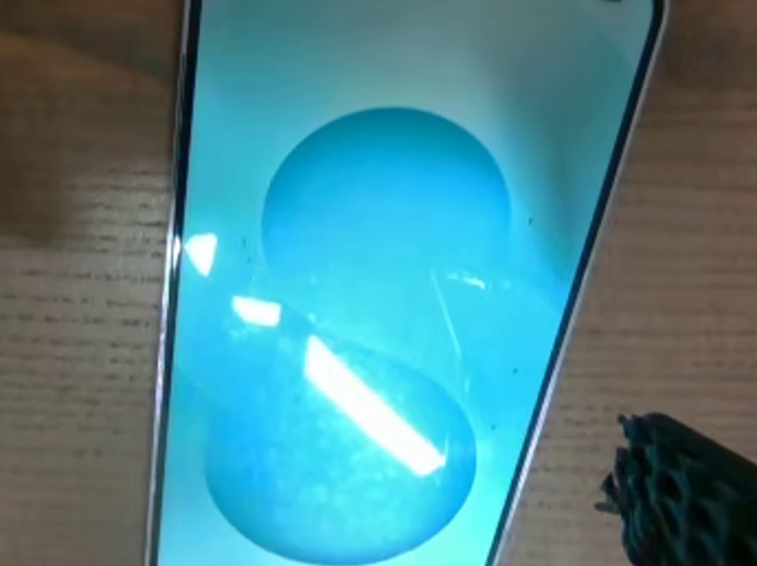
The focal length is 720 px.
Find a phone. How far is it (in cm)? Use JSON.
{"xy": [417, 55], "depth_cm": 10.7}
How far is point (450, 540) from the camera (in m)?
0.14
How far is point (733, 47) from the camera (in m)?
0.11
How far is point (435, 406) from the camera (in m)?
0.13
